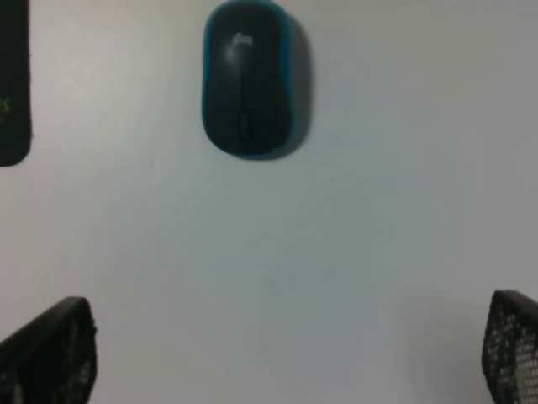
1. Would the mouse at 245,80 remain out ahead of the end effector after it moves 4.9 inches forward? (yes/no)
Yes
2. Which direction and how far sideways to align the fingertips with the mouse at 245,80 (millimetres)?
Left by 16 millimetres
